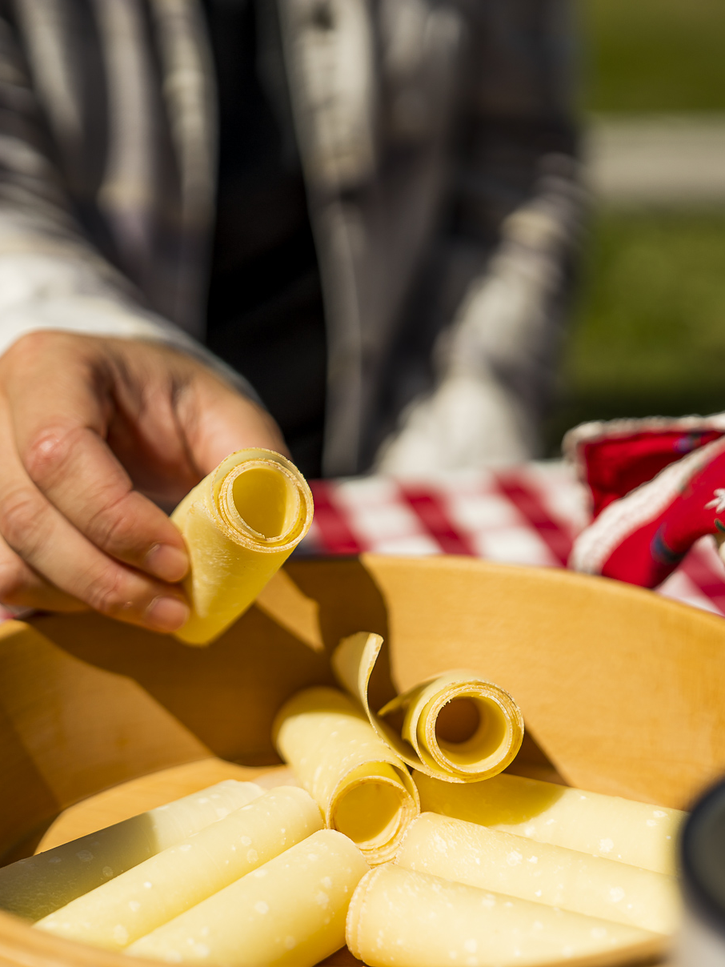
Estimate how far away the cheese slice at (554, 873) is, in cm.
36.4
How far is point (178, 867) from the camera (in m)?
0.355
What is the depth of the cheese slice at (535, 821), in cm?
40.6
